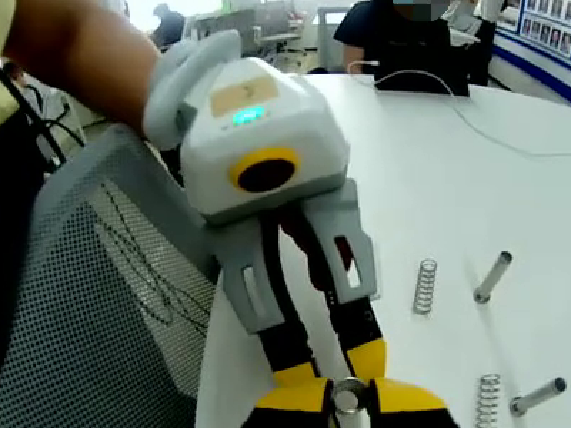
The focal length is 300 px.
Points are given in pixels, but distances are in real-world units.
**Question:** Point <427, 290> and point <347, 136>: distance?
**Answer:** 291 mm

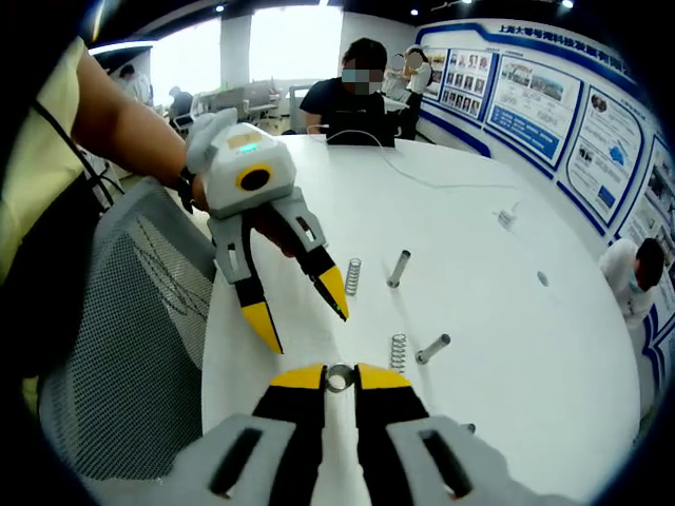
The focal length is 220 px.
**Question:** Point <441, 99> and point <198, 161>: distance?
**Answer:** 4020 mm

